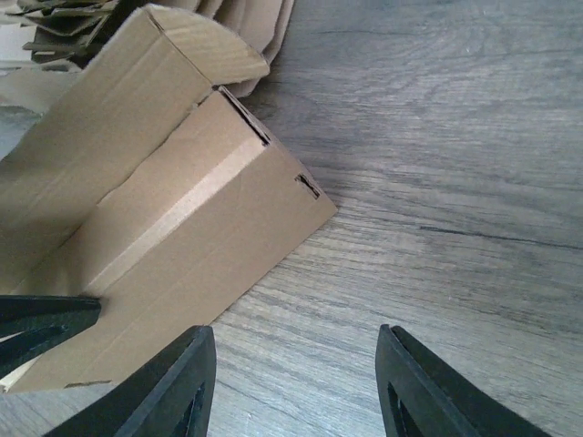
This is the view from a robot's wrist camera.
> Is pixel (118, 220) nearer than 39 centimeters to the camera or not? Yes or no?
yes
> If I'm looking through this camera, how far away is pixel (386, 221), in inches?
It's 8.4 inches away.
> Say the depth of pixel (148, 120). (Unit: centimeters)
About 16.5 centimeters from the camera.
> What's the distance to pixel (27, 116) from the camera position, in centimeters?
Close to 43.7 centimeters.
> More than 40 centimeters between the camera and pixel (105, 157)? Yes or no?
no
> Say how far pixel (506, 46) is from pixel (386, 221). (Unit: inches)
It comes to 5.0 inches.
